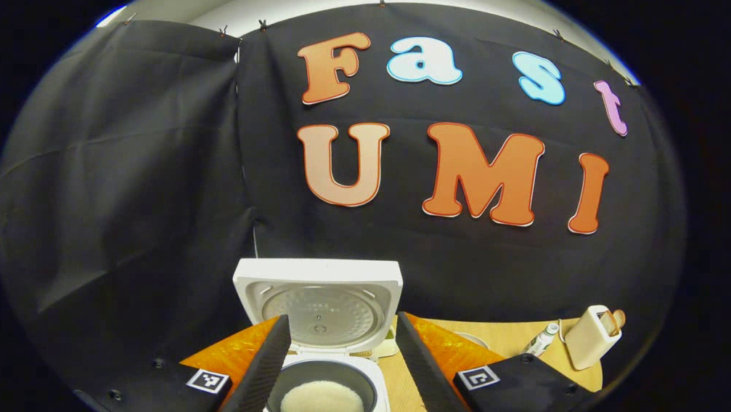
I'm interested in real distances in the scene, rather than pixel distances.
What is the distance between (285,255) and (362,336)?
0.708 m

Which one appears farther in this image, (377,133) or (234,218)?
(234,218)

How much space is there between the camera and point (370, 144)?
27.87 inches

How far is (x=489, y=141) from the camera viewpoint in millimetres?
587

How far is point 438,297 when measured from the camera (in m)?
0.744

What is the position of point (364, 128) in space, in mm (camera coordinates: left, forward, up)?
(-3, 700, 277)

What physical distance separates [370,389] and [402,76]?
2.958 feet

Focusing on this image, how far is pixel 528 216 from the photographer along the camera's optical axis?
589mm

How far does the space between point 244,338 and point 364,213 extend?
68.9 cm

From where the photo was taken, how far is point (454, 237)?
68.7cm

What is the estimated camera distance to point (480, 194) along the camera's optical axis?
0.630 m

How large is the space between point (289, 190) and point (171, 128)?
20.99 inches

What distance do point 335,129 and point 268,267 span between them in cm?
60.1

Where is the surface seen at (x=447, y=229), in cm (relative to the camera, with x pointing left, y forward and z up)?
(-25.8, 69.0, -7.8)

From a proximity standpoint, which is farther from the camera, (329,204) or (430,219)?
(329,204)

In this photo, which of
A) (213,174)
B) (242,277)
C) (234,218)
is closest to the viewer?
(242,277)

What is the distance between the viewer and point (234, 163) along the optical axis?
0.840 metres

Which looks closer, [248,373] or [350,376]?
[248,373]

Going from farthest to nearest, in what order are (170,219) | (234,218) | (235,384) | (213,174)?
(234,218), (213,174), (170,219), (235,384)

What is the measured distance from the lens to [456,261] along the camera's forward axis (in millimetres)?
699

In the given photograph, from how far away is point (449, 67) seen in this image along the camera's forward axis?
0.569m

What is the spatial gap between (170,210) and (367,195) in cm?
65.8

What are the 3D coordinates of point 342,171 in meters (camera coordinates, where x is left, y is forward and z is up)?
(0.077, 0.771, 0.134)
